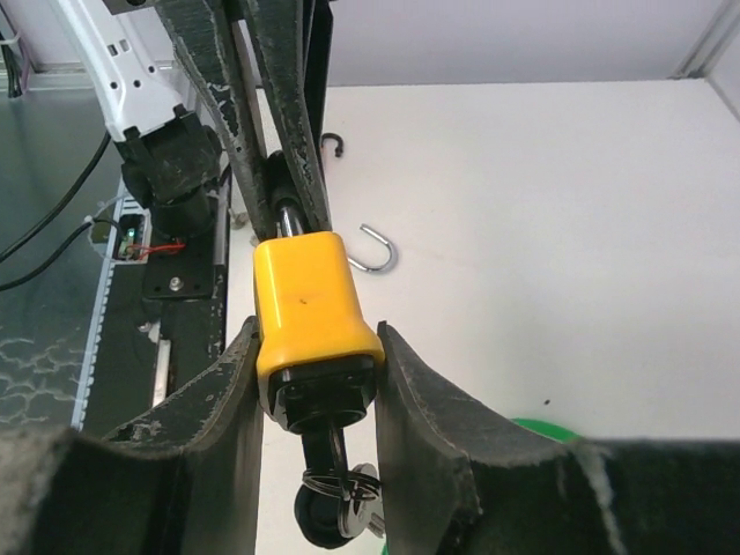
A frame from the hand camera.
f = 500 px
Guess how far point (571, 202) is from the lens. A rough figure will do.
Approx. 63 cm

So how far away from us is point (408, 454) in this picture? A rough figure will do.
Approx. 9 cm

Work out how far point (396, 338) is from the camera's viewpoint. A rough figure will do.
Approx. 13 cm

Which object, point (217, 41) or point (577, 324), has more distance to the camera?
Point (577, 324)

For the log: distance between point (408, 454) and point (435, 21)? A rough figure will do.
Approx. 75 cm

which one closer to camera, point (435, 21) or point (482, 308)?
Point (482, 308)

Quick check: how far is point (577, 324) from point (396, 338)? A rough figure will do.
Approx. 45 cm

